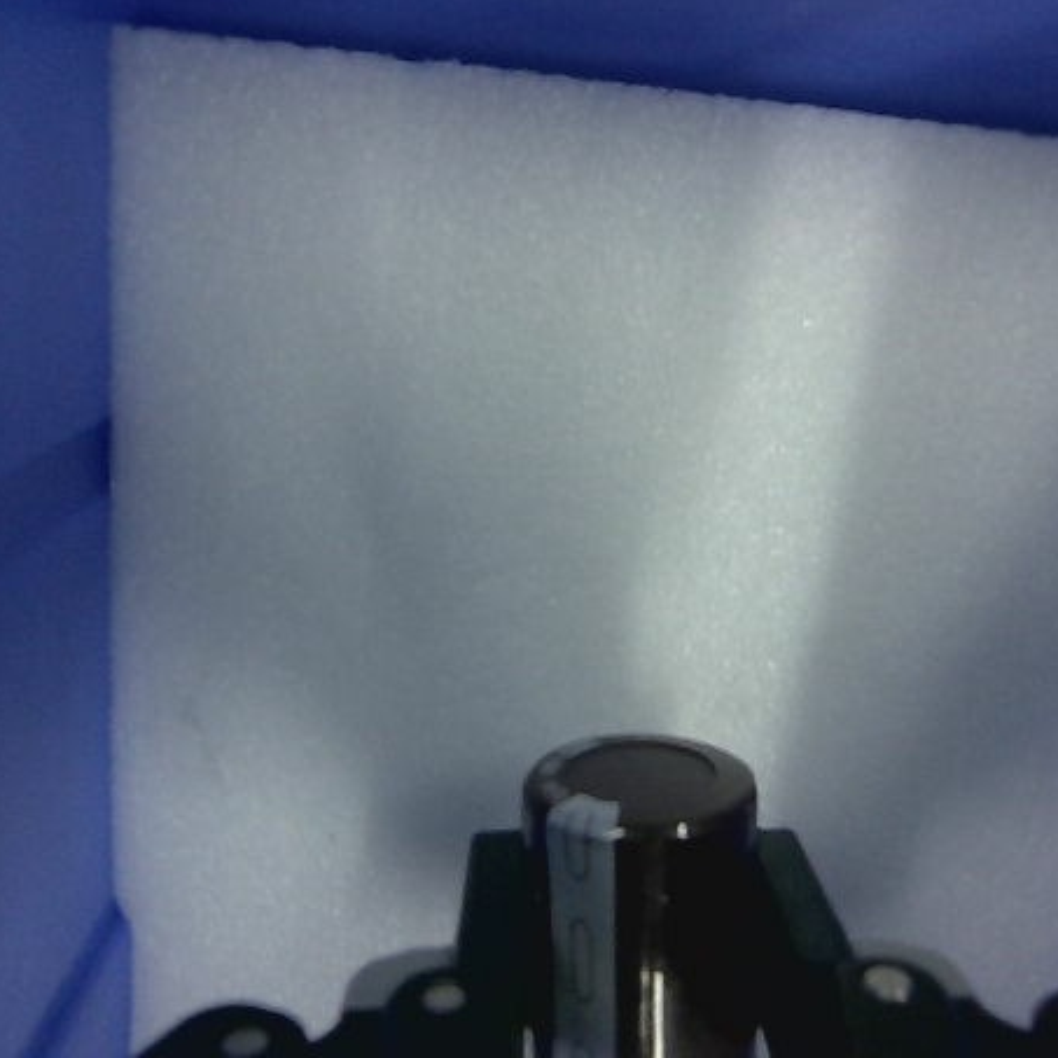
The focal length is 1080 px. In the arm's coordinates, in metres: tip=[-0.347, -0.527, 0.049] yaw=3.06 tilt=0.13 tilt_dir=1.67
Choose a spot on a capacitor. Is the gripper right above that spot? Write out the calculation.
Capacitor: pixel (641, 795)
Where the gripper would land: (615, 783)
Gap right in the image ≈ 0.000 m
Gap up in the image ≈ 0.027 m
Image right, in the arm's axes = (cos(yaw), sin(yaw)) = (cos(3.06), sin(3.06)) = (-0.997, 0.082)
Image up, in the arm's axes = (-sin(yaw), cos(yaw)) = (-0.082, -0.997)
Move = gap right × image right + gap up × image up = 0.000 × (-0.997, 0.082) + 0.027 × (-0.082, -0.997) = (-0.002, -0.027) m
Goal = tip + move = (-0.347, -0.527) + (-0.002, -0.027) = (-0.349, -0.554) m
Length of the move = √((-0.002)² + (-0.027)²) = 0.027 m
Lined up (within 0.02 m)? 0.027 ≥ 0.02, so no
